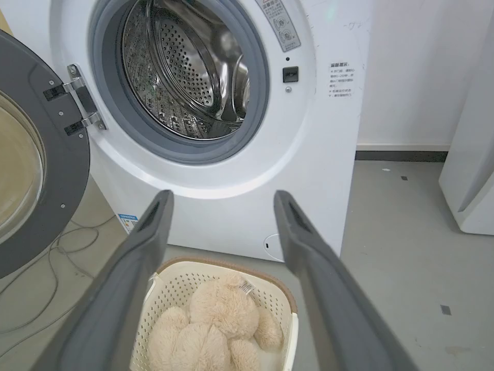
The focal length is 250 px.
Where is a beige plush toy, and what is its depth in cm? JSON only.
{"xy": [200, 341], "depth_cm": 43.7}
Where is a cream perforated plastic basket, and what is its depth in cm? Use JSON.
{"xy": [184, 272], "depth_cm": 56.9}
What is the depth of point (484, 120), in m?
0.525
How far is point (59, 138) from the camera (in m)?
0.494
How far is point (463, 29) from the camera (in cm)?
61.3
